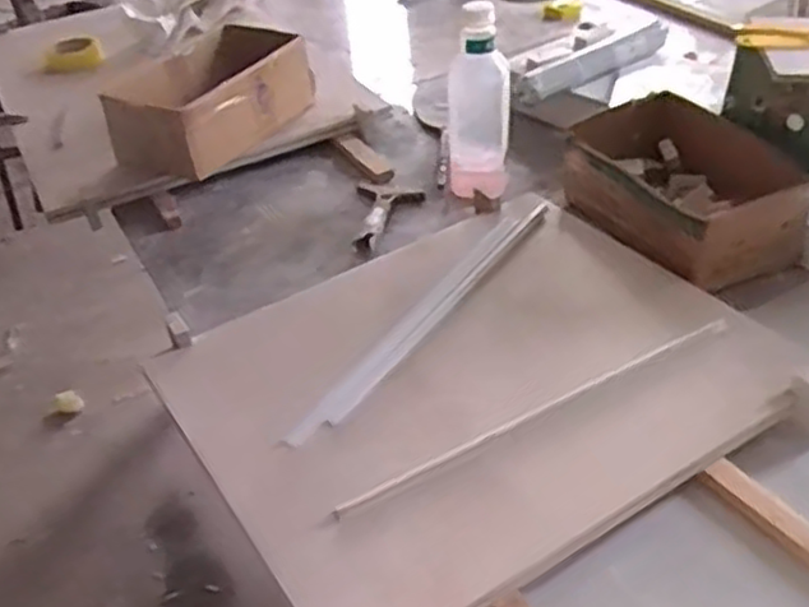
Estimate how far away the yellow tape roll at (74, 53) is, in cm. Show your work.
Opposite edges: (44, 63), (103, 53)
True size ≈ 11.1 cm
Size in the image = √((103 - 44)² + (63 - 53)²) = 60 px
Focal length ≈ 840 px
Distance = focal length × true size / size in the image = 840 × 11.1 / 60 = 155.4 cm
